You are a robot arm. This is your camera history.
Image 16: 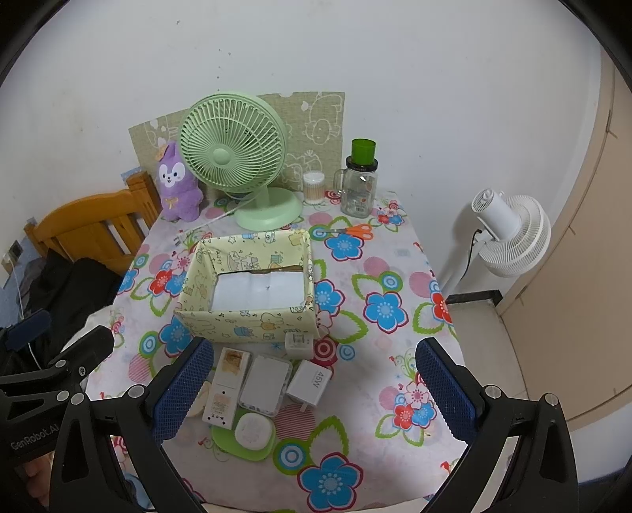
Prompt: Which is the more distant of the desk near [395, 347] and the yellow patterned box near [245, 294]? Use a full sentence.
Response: Depth comparison of the desk near [395, 347] and the yellow patterned box near [245, 294]: the farther is the yellow patterned box.

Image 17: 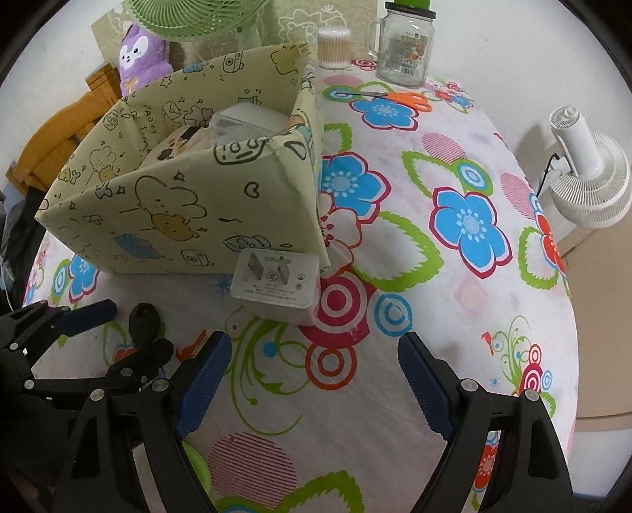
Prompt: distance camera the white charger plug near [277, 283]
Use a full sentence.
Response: In this image, the depth of the white charger plug near [277, 283] is roughly 111 millimeters.

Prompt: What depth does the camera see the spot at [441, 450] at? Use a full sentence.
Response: Relative to the camera, the spot at [441, 450] sits at a depth of 107 millimeters.

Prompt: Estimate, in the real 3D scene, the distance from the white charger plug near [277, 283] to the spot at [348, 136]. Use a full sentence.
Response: In the real scene, the white charger plug near [277, 283] and the spot at [348, 136] are separated by 185 millimeters, point to point.

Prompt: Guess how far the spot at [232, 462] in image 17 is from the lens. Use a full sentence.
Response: As far as I can tell, the spot at [232, 462] in image 17 is 111 millimeters from the camera.

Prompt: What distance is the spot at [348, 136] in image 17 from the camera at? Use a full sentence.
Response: Along the camera's viewing axis, the spot at [348, 136] in image 17 is 218 millimeters out.

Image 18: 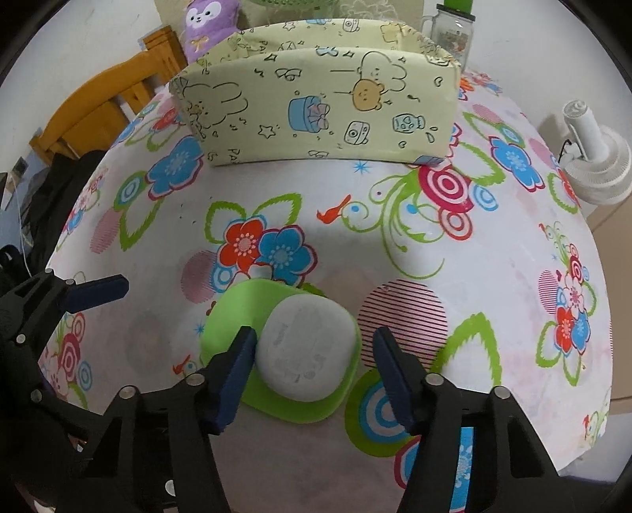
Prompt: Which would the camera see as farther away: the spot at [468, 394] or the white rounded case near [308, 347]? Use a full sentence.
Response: In terms of distance to the camera, between the spot at [468, 394] and the white rounded case near [308, 347] the larger belongs to the white rounded case near [308, 347].

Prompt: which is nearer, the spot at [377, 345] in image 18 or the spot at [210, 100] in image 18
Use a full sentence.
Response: Weighing the spot at [377, 345] in image 18 against the spot at [210, 100] in image 18 for camera distance, the nearer is the spot at [377, 345] in image 18.

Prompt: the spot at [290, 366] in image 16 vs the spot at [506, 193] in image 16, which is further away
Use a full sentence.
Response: Ranking the spot at [290, 366] in image 16 and the spot at [506, 193] in image 16 by depth, the farther comes out as the spot at [506, 193] in image 16.

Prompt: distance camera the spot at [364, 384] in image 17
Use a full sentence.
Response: As far as I can tell, the spot at [364, 384] in image 17 is 130 millimeters from the camera.

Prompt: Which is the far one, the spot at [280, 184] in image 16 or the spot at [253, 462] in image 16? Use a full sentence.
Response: Depth comparison of the spot at [280, 184] in image 16 and the spot at [253, 462] in image 16: the farther is the spot at [280, 184] in image 16.

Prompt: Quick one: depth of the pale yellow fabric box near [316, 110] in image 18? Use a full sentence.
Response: The camera depth at the pale yellow fabric box near [316, 110] in image 18 is 141 millimeters.

